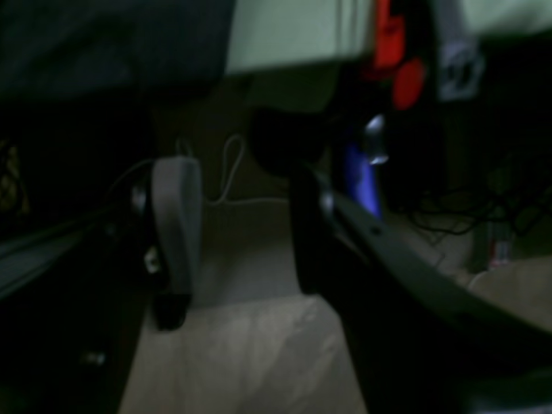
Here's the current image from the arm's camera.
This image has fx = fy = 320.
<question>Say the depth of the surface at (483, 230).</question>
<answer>The depth is 1052 mm.</answer>
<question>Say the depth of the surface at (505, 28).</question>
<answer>The depth is 185 mm.</answer>
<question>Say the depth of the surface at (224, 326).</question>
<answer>The depth is 1004 mm.</answer>
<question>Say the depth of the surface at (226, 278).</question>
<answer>The depth is 978 mm.</answer>
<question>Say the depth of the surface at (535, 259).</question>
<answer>The depth is 1111 mm.</answer>
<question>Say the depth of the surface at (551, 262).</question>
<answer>The depth is 1123 mm.</answer>
